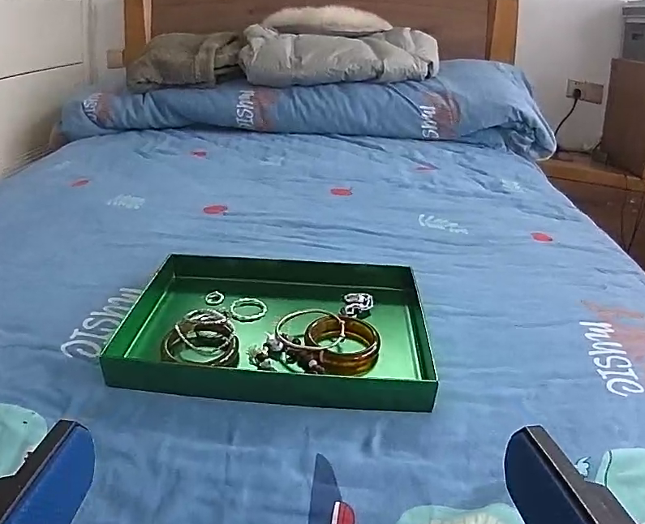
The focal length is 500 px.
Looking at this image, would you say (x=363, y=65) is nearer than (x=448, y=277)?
No

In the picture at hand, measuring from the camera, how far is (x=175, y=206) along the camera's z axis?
857 millimetres

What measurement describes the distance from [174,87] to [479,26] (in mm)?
1145

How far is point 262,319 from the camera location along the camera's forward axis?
21.18 inches

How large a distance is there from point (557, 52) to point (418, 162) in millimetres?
1084

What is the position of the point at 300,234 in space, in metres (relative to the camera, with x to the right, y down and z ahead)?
(-0.034, -0.043, 0.771)

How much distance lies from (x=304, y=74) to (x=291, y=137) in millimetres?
196

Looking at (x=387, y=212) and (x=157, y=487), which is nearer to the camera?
(x=157, y=487)

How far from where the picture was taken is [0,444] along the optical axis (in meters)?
0.343

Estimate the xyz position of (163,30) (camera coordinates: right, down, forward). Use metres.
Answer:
(-0.635, -0.949, 1.809)

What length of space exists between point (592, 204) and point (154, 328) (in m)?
1.599

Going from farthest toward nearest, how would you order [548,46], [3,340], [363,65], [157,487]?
[548,46], [363,65], [3,340], [157,487]

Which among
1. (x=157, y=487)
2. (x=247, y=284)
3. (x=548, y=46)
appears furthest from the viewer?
(x=548, y=46)

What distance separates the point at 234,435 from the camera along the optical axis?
38.3cm

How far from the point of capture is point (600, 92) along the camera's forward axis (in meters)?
1.792

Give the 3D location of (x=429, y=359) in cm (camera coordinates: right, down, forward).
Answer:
(9.7, 8.7, 43.8)

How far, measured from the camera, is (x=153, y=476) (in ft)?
1.113

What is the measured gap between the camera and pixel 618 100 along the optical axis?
1.696 meters

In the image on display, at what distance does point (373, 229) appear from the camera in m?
0.793

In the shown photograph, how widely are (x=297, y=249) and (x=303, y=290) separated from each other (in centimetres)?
12.7

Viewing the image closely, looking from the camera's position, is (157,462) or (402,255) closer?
(157,462)

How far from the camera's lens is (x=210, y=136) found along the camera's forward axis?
1.396 m

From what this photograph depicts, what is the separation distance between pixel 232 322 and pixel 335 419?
0.582 ft
